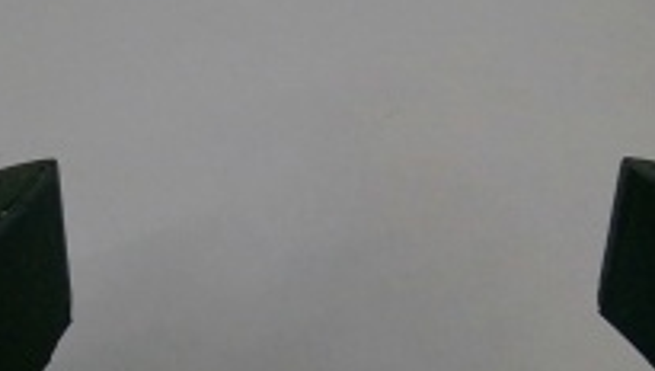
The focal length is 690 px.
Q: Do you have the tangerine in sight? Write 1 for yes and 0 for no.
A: 0
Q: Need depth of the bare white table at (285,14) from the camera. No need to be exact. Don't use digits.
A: Twenty-one centimetres
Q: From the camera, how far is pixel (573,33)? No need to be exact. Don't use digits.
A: Twenty-three centimetres
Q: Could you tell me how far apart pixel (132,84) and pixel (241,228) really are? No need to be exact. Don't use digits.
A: Five centimetres
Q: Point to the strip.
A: Strip not visible
